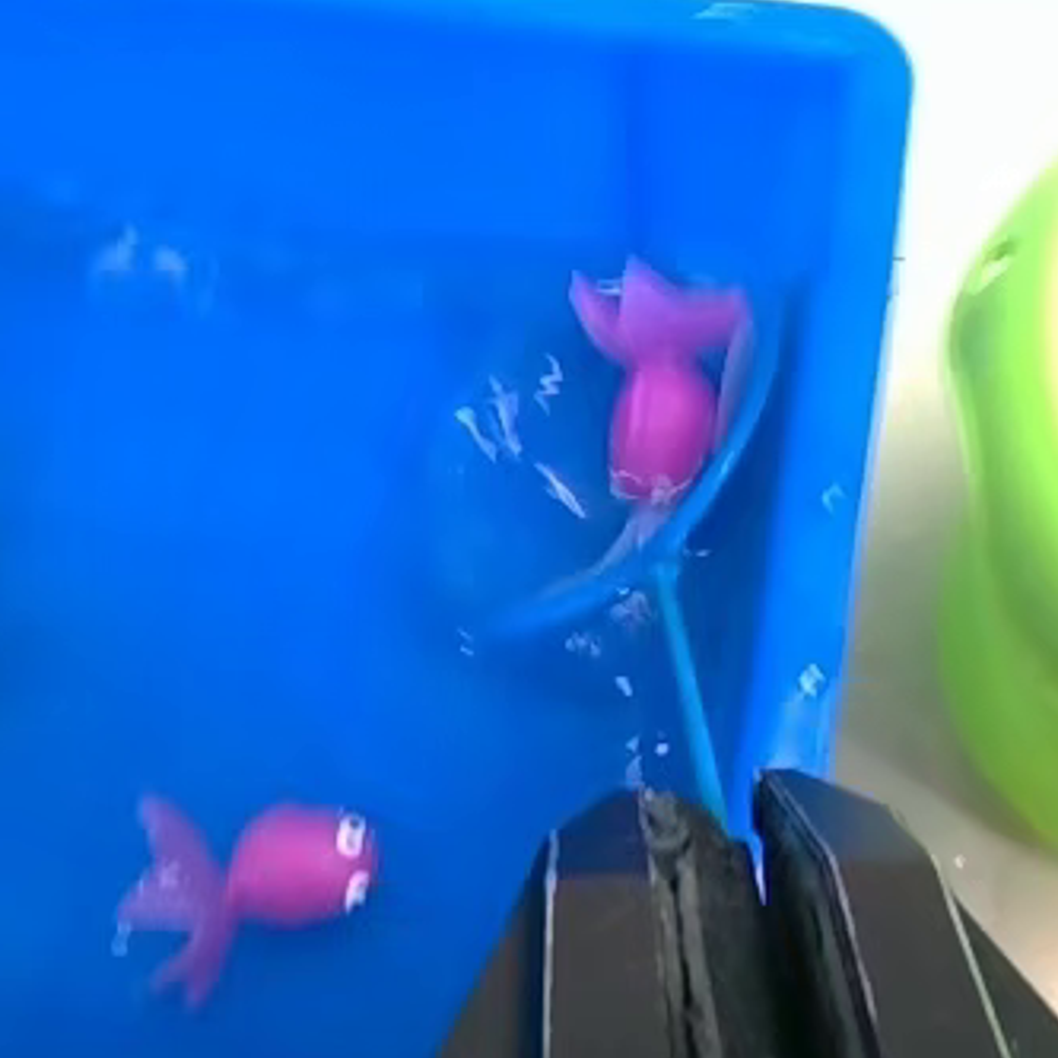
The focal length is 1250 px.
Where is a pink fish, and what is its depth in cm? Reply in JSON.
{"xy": [656, 411], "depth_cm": 19.2}
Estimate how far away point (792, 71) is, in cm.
16.9
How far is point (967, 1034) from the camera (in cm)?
6.3
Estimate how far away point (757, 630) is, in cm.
13.6
